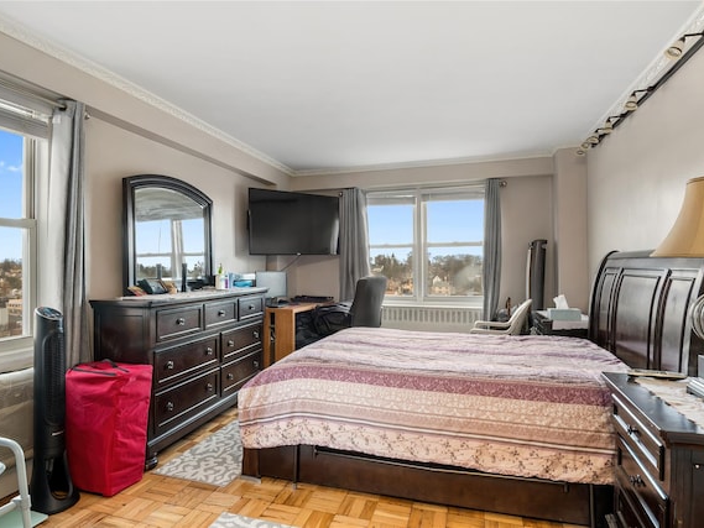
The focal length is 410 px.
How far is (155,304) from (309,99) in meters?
1.89

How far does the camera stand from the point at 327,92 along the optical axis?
3.08m

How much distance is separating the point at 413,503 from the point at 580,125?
11.7ft

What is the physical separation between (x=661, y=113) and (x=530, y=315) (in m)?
2.40

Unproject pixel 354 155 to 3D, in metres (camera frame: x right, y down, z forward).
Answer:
(0.02, -1.28, 4.89)

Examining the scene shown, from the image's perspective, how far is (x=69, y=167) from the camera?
98.5 inches

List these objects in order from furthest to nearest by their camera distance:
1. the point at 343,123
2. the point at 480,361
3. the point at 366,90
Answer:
the point at 343,123 > the point at 366,90 > the point at 480,361

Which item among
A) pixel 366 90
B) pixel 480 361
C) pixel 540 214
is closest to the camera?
pixel 480 361

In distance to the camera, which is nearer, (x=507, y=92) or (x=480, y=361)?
(x=480, y=361)

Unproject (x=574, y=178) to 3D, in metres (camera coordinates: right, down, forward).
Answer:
(2.36, -0.91, 4.47)

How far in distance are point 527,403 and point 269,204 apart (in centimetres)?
367

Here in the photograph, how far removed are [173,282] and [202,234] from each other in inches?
26.2

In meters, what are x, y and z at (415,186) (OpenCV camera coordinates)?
(0.82, -1.02, 5.47)

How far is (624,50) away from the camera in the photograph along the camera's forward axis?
255 cm

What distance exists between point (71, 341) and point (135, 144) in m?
1.57

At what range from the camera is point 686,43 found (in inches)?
92.8

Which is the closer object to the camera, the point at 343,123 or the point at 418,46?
the point at 418,46

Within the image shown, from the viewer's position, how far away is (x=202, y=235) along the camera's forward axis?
13.1 feet

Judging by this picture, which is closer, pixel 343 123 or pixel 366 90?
pixel 366 90

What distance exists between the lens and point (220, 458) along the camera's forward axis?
274 cm

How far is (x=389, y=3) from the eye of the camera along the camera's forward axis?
2.04m

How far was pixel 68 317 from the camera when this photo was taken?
2.46m

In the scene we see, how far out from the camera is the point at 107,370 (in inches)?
93.5
